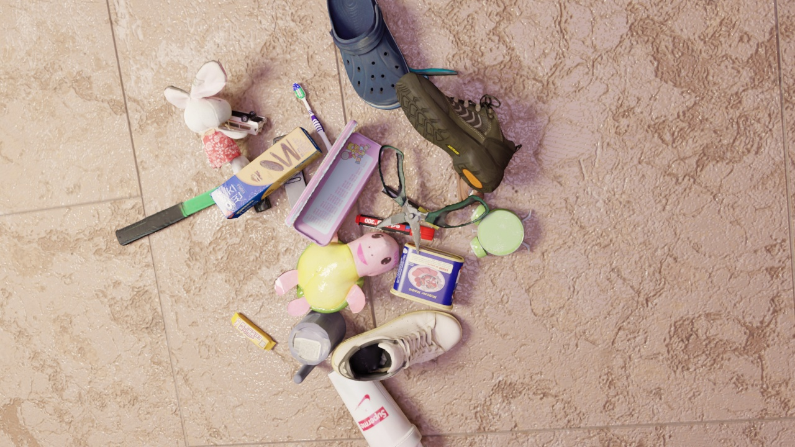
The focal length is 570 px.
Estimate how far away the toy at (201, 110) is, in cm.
100.5
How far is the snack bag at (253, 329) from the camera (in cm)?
111.2
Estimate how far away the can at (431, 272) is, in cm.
102.1
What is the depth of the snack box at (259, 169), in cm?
102.3
